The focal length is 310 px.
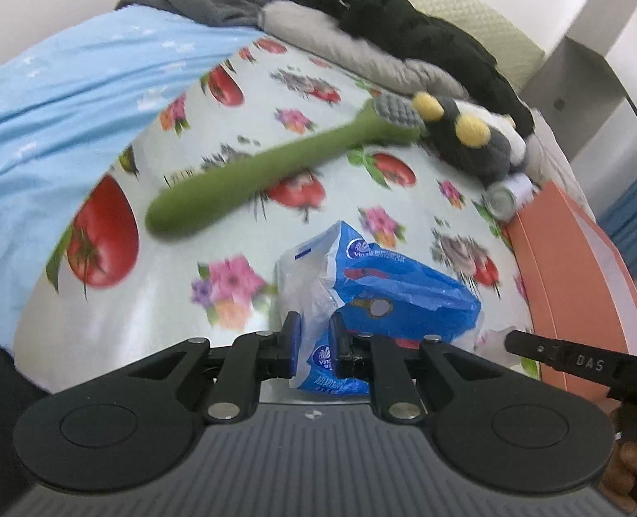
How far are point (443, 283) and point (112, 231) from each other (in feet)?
0.727

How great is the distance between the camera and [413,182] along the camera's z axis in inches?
15.68

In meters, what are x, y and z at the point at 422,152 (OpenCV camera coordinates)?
(0.176, -0.177, 0.474)

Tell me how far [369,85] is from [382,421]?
64.6 cm

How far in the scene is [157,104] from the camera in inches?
10.89

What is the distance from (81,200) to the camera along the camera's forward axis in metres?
0.180

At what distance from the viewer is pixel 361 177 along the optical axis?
355 millimetres

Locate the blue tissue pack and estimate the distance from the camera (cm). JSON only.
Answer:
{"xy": [381, 290], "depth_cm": 17.1}

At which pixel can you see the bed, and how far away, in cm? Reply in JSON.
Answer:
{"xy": [242, 278], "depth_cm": 21.6}

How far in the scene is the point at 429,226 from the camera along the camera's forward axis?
0.354 m

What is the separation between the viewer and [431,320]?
0.611 ft

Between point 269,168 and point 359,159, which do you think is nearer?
point 269,168

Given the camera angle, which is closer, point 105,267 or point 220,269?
point 105,267

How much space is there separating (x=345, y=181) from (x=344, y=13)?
0.552m

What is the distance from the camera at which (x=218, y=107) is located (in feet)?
1.007

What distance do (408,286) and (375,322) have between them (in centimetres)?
2.9

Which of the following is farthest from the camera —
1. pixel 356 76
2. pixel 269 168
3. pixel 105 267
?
pixel 356 76

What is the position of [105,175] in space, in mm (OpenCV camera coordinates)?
(-131, -50, 150)

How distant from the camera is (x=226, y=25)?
19.87 inches
